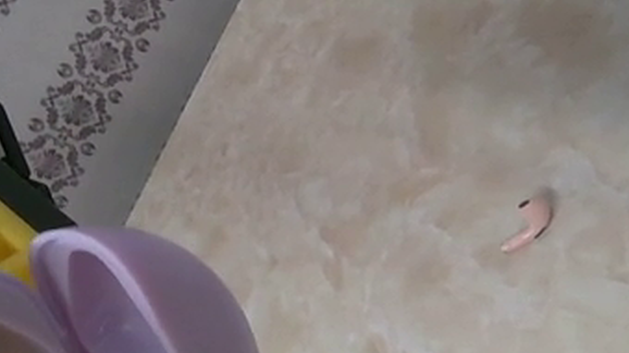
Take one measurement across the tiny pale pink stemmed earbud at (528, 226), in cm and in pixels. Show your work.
Actual size ~ 2.9 cm
Edges: (519, 248), (543, 194)
Size in pixels = sqrt((543 - 519)**2 + (248 - 194)**2) = 59 px
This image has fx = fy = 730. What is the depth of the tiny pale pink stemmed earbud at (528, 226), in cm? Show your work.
Depth = focal length * actual size / size in pixels = 730 * 2.9 / 59 = 35.9 cm
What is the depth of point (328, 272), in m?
0.458
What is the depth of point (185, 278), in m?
0.091
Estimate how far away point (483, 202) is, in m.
0.391
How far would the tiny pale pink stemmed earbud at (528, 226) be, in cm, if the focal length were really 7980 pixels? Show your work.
Depth = focal length * actual size / size in pixels = 7980 * 2.9 / 59 = 392.2 cm
